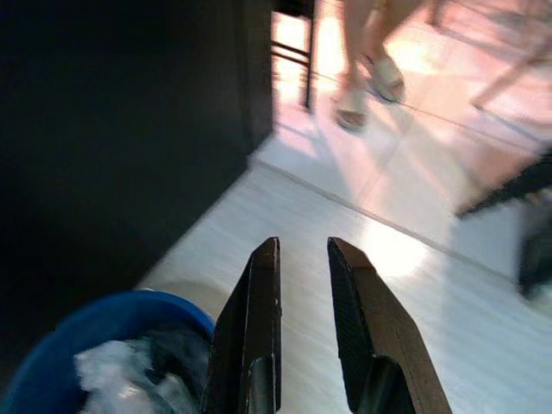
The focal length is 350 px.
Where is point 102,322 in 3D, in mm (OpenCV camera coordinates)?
(-267, 181, 532)

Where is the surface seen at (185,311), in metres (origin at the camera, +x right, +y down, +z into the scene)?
(-0.135, 0.159, 0.512)

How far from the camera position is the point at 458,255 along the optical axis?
0.875 meters

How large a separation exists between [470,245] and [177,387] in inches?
29.83

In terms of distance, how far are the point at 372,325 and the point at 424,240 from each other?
90.3cm

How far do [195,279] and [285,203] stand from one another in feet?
1.014

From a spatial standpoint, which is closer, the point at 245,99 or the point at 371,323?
the point at 371,323

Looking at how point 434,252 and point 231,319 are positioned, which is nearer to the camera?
point 231,319

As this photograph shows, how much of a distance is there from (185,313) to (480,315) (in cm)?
66.4

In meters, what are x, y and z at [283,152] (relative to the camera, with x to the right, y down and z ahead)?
(0.018, -0.154, 1.068)

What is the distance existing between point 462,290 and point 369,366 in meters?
0.884

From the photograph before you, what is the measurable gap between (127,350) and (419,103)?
1.160 meters

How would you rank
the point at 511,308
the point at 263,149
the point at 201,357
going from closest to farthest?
the point at 201,357
the point at 511,308
the point at 263,149

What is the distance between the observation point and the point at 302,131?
1128mm

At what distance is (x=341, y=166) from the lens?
1.041m

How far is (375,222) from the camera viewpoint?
92.3 centimetres

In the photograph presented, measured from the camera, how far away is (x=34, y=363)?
472mm

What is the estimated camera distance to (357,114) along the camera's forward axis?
116.8cm

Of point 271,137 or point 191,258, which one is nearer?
point 191,258

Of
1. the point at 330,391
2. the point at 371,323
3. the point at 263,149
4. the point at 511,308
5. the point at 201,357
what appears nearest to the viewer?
the point at 371,323

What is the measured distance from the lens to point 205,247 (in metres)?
0.872

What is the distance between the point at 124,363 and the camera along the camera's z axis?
56.2 centimetres

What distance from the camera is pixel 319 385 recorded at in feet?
2.266
